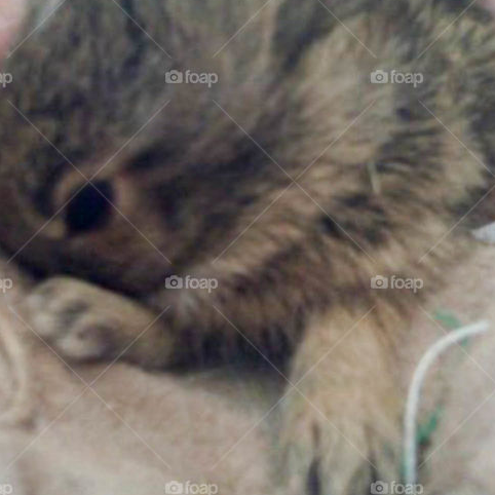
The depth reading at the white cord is 25.0 centimeters.
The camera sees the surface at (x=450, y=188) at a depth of 29.0 centimeters.
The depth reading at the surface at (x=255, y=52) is 27.0 centimeters.
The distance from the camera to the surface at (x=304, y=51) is 27.7 centimeters.
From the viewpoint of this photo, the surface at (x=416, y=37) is 29.6 centimeters away.
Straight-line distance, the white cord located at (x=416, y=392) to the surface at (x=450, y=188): 5.5 centimeters.
